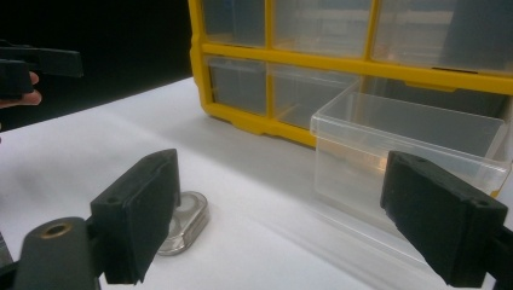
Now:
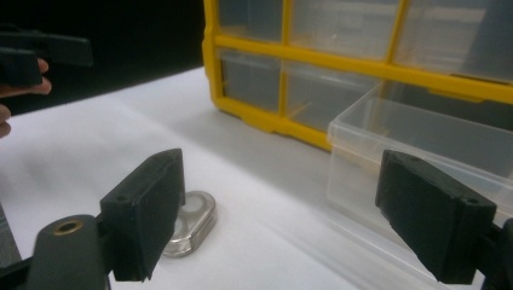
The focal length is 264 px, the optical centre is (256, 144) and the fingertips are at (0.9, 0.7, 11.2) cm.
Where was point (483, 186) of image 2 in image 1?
[464, 167]
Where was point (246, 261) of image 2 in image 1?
[239, 255]
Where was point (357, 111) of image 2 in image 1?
[339, 105]
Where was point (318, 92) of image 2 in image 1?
[304, 92]
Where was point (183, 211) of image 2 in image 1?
[176, 211]
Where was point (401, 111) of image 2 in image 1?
[381, 104]
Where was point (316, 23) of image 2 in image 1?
[298, 28]
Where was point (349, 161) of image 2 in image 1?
[335, 155]
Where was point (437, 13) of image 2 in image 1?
[410, 17]
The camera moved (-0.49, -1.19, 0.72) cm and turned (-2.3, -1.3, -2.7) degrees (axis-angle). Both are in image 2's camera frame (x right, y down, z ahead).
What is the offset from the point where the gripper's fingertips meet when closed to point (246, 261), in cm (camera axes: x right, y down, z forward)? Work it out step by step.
Same point in image 1: (239, 255)
Lens distortion: small
Corrected for the turn = (239, 255) rotated by (2.3, 1.3, 2.7) degrees = (240, 242)
Shift in y = 242 − 261 = -19 px
Pixels from centre = 242 − 144 = 98 px
Depth = (focal length × move down − pixels from centre × move ahead) ÷ shift = (264 × (-1.19) − 98 × 0.72) ÷ (-19) = (-314.16 − 70.56) ÷ (-19) = -384.72 ÷ (-19) = 20.2 cm
Right of the camera = (x − centre x) × depth ÷ focal length = (246 − 256) × 20.2 ÷ 264 = -0.8 cm
Down from the camera = (y − centre y) × depth ÷ focal length = (261 − 144) × 20.2 ÷ 264 = 9.0 cm
Offset = (right, down, depth) − fingertips = (-0.8, 9.0, 20.2) − (0.9, 0.7, 11.2) = (-1.7, 8.3, 9.0) cm
Would closing now pinch that exact spot? no
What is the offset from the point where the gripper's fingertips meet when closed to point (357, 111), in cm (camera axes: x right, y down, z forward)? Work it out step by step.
Same point in image 1: (339, 105)
Lens distortion: small
Corrected for the turn = (339, 105) rotated by (2.3, 1.3, 2.7) degrees = (348, 98)
Shift in y = 98 − 111 = -13 px
Pixels from centre = 98 − 144 = -46 px
Depth = (focal length × move down − pixels from centre × move ahead) ÷ shift = (264 × (-1.19) − (-46) × 0.72) ÷ (-13) = (-314.16 − (-33.12)) ÷ (-13) = -281.04 ÷ (-13) = 21.6 cm
Right of the camera = (x − centre x) × depth ÷ focal length = (357 − 256) × 21.6 ÷ 264 = 8.3 cm
Down from the camera = (y − centre y) × depth ÷ focal length = (111 − 144) × 21.6 ÷ 264 = -2.7 cm
Offset = (right, down, depth) − fingertips = (8.3, -2.7, 21.6) − (0.9, 0.7, 11.2) = (7.4, -3.4, 10.4) cm
Would closing now pinch that exact spot? no
